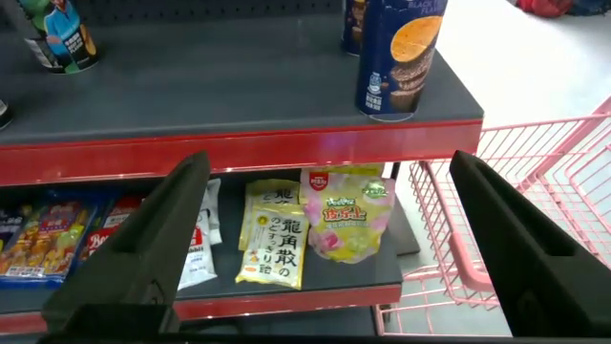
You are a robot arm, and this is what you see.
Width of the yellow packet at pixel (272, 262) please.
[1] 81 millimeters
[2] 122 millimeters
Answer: 2
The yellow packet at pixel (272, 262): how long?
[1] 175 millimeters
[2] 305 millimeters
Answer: 1
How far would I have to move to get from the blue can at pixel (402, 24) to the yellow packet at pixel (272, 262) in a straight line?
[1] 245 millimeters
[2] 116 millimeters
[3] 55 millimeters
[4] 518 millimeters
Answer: 4
